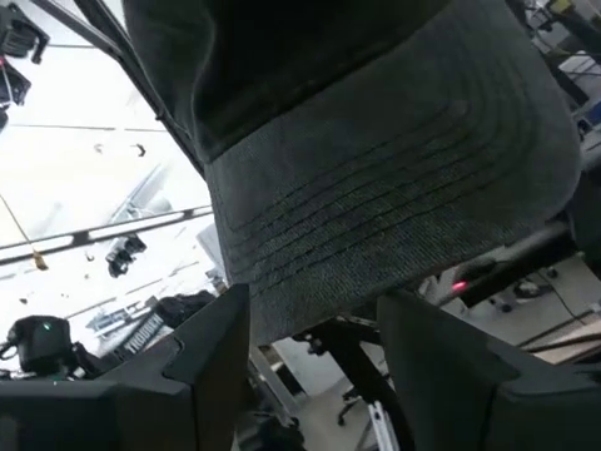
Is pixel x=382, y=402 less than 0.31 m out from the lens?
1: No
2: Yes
1
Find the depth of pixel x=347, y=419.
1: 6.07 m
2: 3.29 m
2
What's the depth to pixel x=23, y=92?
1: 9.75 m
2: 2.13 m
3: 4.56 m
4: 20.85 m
2
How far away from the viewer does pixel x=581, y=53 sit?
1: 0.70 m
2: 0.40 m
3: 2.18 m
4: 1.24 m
4
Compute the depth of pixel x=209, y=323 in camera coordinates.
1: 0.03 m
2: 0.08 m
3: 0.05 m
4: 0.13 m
2
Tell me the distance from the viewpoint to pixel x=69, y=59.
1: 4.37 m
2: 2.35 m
2
